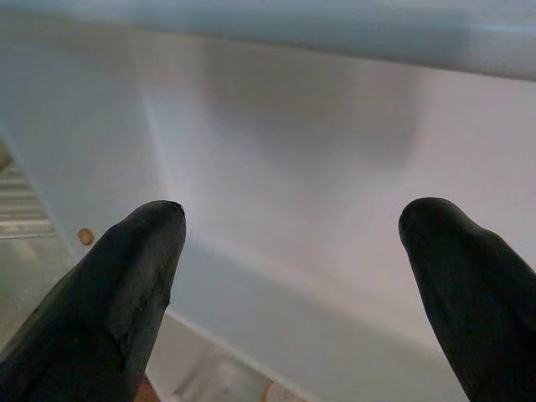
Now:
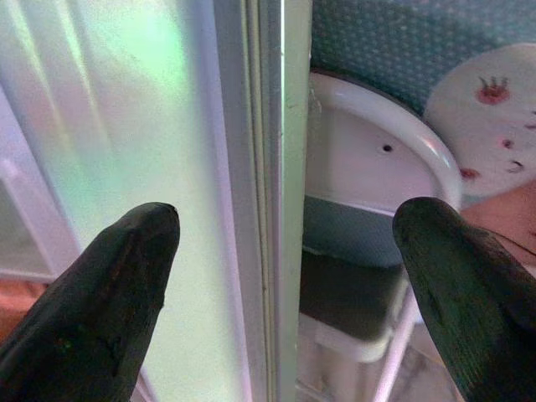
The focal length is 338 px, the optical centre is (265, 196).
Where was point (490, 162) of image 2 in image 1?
out of view
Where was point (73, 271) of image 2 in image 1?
on the gripper
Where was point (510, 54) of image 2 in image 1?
out of view
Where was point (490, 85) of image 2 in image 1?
out of view
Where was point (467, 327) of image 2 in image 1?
on the gripper
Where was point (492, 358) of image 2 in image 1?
on the gripper
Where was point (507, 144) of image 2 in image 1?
out of view
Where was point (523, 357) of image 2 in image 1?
on the gripper
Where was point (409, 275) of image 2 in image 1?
on the gripper
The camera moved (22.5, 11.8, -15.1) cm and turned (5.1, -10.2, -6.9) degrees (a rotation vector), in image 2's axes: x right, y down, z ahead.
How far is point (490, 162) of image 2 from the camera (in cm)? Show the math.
Match in image 1: out of view, so can't triangulate
Depth ≈ 27.3 cm
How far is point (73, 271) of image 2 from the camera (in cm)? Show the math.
Match in image 1: it moves with the camera, so can't triangulate
Depth ≈ 6.5 cm
